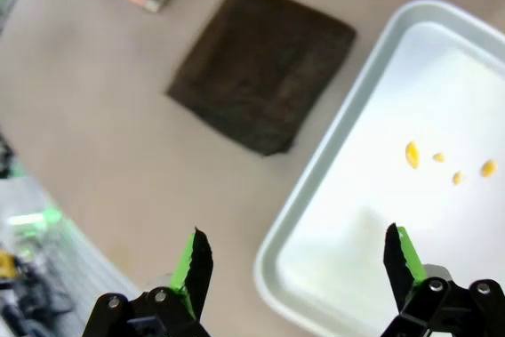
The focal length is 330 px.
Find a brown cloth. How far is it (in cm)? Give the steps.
Location: (253, 76)
Endpoints: (220, 130), (298, 3)
Size in pixels = sqrt((298 - 220)**2 + (130 - 3)**2) = 149 px
Physical size ~ 16.6 cm
Distance = focal length * physical size / size in pixels = 330 * 16.6 / 149 = 36.8 cm
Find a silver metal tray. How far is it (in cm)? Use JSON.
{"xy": [445, 84], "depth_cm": 30.6}
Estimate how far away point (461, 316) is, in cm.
7.8
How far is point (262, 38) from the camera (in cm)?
34.5
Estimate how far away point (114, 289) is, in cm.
53.1
